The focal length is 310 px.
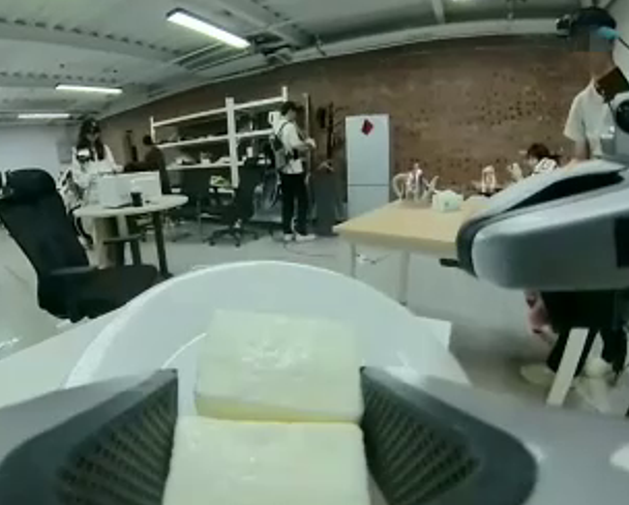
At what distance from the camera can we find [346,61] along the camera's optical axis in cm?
363.7

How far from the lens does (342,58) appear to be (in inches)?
143.73

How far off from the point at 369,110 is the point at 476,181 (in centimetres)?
157.7

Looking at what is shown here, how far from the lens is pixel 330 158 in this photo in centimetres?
375.4

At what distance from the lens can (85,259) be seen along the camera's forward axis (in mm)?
1455

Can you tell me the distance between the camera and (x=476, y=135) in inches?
131.68

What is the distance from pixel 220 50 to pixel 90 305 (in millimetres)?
3951

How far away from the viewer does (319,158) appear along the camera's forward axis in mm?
3825

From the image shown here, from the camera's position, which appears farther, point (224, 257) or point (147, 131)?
point (147, 131)

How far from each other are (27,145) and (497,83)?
23.584ft

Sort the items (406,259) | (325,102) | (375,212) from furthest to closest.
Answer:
(325,102), (406,259), (375,212)

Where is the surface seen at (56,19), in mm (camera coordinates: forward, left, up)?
(2059, 2638, 2425)

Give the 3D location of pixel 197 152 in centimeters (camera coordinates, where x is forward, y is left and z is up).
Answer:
(452.1, 183.3, 158.6)

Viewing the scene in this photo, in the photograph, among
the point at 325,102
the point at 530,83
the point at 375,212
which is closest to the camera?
the point at 375,212

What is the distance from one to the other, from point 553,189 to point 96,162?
3.01 meters

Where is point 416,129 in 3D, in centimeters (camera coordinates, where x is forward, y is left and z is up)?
(358.8, -127.7, 147.8)

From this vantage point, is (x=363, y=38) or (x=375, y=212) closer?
(x=375, y=212)

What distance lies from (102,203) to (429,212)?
218.2 centimetres

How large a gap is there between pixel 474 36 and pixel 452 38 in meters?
0.27

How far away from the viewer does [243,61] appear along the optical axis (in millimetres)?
3806

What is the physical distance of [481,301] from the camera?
210.4 centimetres

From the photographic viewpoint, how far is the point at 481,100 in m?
3.21
